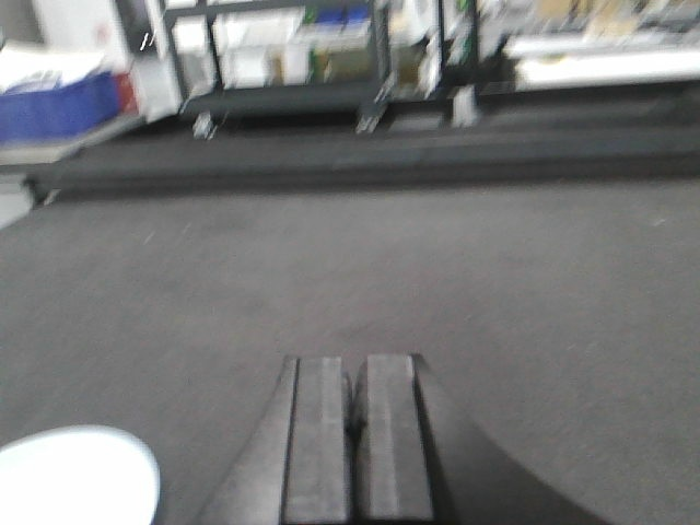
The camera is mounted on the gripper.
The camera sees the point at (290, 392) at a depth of 9.7 cm.
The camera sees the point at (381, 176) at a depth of 98.3 cm.
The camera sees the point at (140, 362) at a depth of 57.4 cm.
